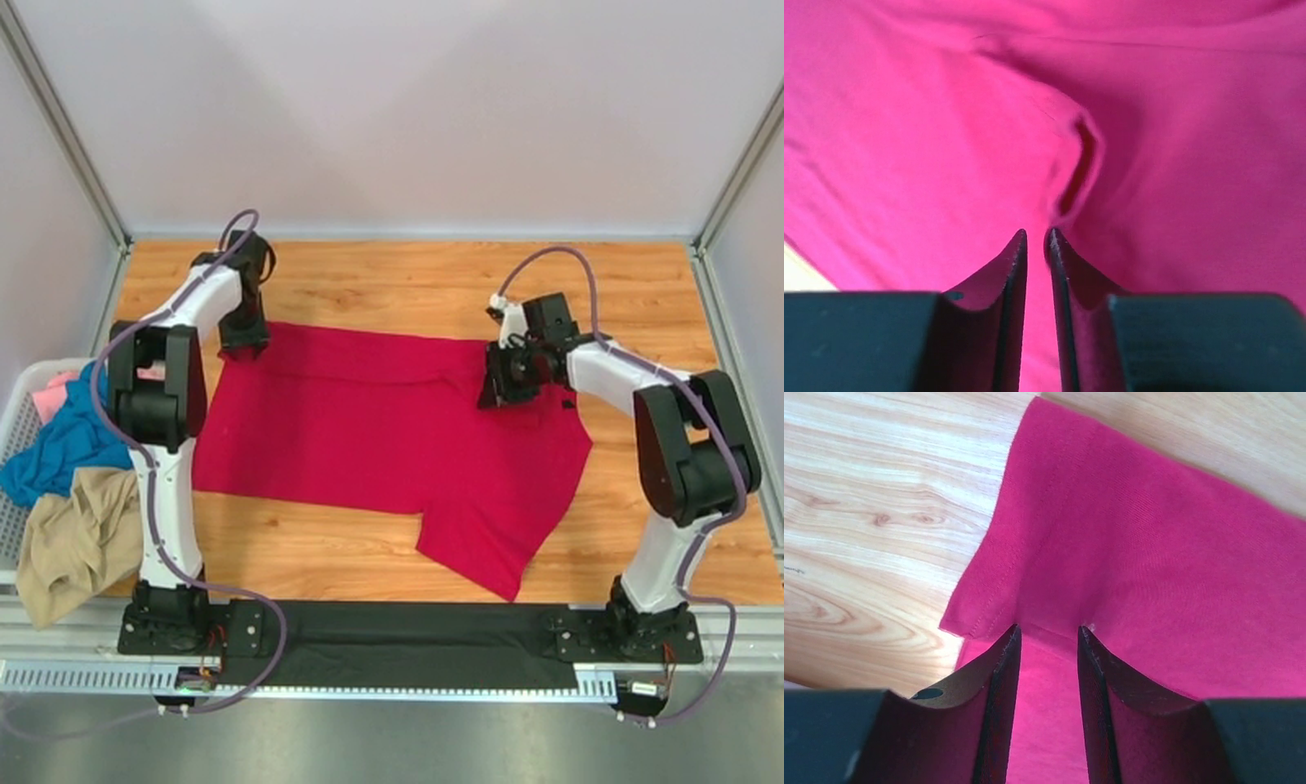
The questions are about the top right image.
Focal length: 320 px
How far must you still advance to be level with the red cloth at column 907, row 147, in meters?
0.07 m
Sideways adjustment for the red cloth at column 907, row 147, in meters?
left by 0.08 m
